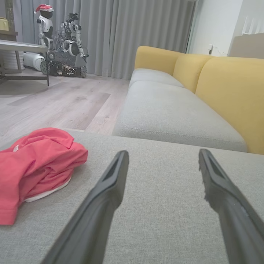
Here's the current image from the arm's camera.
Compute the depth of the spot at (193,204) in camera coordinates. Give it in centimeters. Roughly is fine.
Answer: 28cm
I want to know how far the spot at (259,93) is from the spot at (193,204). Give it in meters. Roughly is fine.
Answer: 0.70m
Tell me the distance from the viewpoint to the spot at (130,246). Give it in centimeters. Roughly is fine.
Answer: 22cm
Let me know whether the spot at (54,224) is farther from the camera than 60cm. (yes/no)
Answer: no
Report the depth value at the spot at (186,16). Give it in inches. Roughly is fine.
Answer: 128in
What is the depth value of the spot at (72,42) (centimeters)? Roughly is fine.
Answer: 314cm
